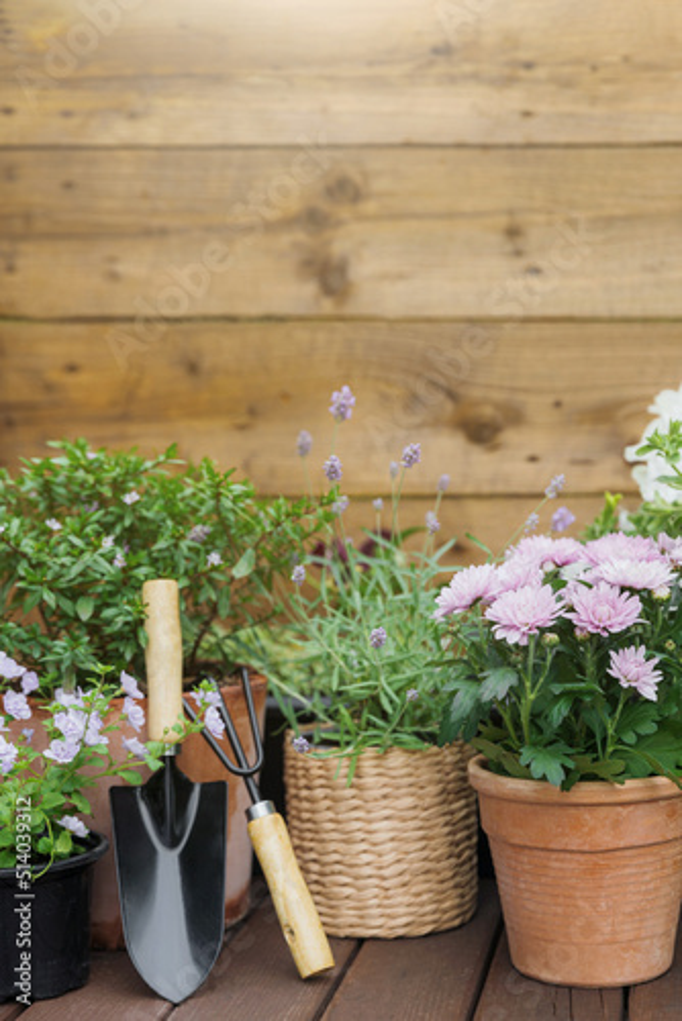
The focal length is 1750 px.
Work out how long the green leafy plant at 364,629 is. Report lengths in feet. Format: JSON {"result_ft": 1.0}
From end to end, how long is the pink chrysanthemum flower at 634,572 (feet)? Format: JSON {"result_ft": 0.2}
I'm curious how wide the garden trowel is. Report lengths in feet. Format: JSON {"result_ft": 0.3}
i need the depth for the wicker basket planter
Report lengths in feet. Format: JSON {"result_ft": 4.2}
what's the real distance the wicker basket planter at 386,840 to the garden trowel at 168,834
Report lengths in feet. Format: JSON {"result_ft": 0.5}
